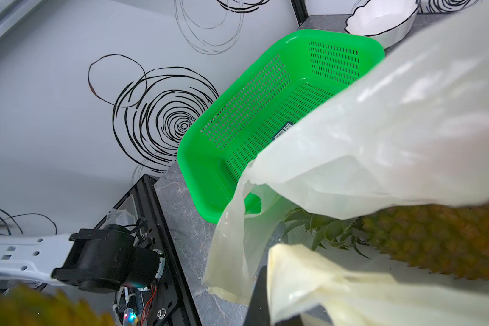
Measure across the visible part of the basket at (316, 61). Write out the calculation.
Physical size ≈ 37.9 cm
Edge pixels: (188, 189), (345, 33)
Size in pixels = √((345 - 188)² + (189 - 33)²) = 221 px
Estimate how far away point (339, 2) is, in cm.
59.2
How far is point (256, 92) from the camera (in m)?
0.473
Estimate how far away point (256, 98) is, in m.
0.477
